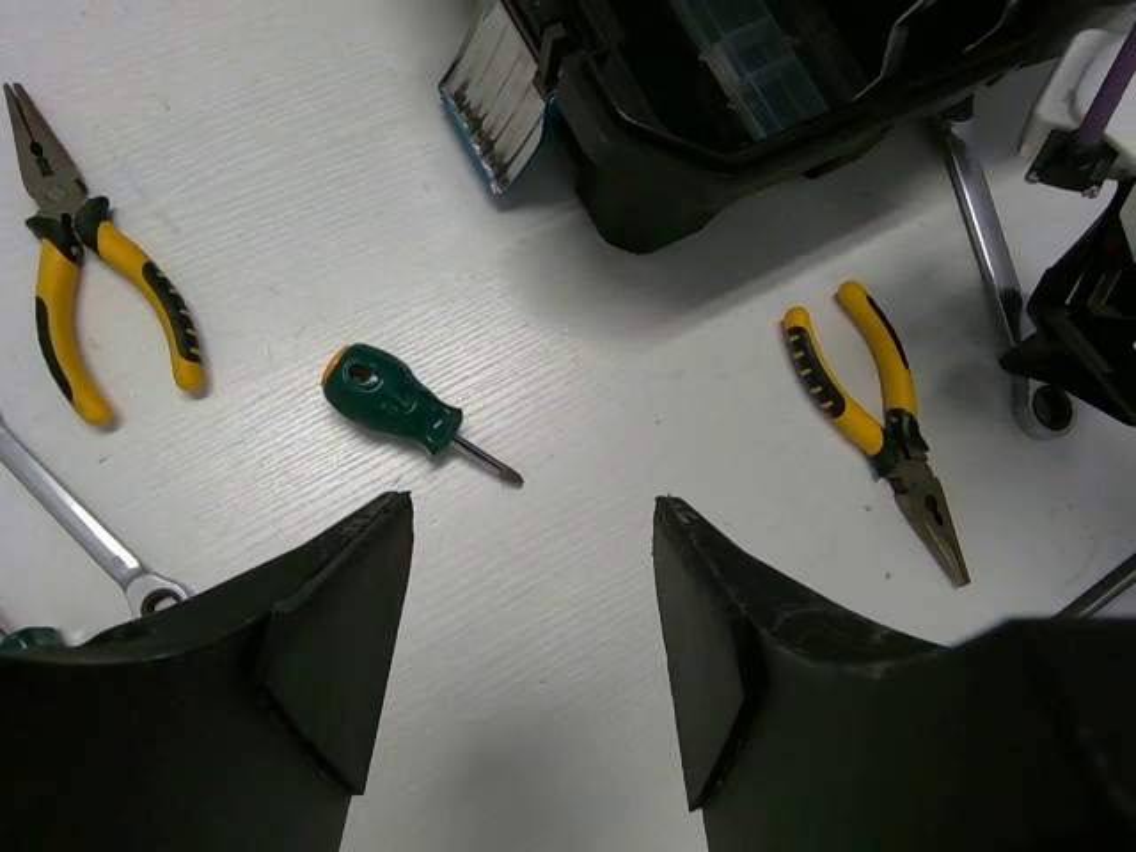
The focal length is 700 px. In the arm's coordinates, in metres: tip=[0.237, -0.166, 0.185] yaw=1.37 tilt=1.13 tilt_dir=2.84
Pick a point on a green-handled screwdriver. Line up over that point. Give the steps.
Green-handled screwdriver: pixel (394, 402)
Going straight down, the gripper lands at: (464, 555)
Error right in the picture ≈ -0.034 m
Error up in the picture ≈ 0.061 m
Picture right, in the arm's axes = (cos(yaw), sin(yaw)) = (cos(1.37), sin(1.37)) = (0.199, 0.980)
Picture up, in the arm's axes = (-sin(yaw), cos(yaw)) = (-0.980, 0.199)
Move = error right * picture right + error up * picture up = -0.034 * (0.199, 0.980) + 0.061 * (-0.980, 0.199) = (-0.067, -0.021) m
New position = tip + move = (0.237, -0.166) + (-0.067, -0.021) = (0.170, -0.187) m
Distance to move = sqrt((-0.067)^2 + (-0.021)^2) = 0.070 m
Lined up already (within 0.02 m)? 0.070 >= 0.02, so no
